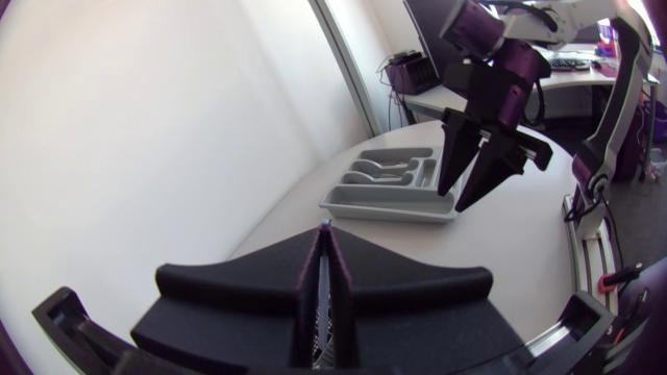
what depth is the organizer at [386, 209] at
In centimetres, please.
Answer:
51.1
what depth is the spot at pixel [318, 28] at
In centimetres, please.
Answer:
114.7
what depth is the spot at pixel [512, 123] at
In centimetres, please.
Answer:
17.1
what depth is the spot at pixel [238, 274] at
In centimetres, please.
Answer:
4.8
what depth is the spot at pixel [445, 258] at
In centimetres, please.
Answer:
38.5
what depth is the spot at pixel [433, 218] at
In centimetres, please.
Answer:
44.7
